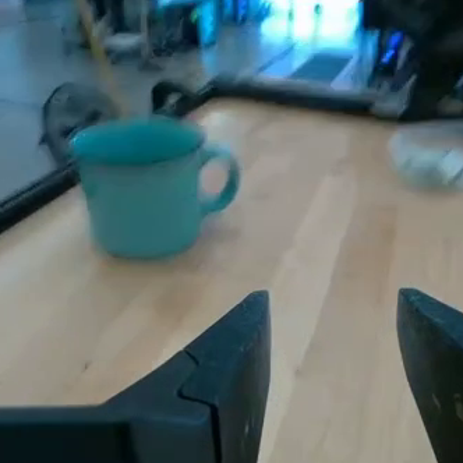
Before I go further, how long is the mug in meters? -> 0.136 m.
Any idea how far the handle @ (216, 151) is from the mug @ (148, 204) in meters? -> 0.085 m.
